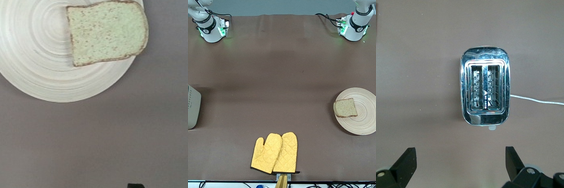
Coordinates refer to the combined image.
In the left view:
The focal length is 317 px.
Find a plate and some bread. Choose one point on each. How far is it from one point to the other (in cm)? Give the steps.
Plate: pixel (31, 23), depth: about 61.6 cm
Bread: pixel (107, 32), depth: about 58.6 cm
Difference across the image: about 14.5 cm
Depth difference = 61.6 - 58.6 = 3.0 cm
Distance = sqrt(difference across the image^2 + depth difference^2) = sqrt(14.5^2 + 3.0^2) = 14.8 cm
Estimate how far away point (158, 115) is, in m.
0.66
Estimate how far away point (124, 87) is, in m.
0.65
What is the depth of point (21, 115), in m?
0.66
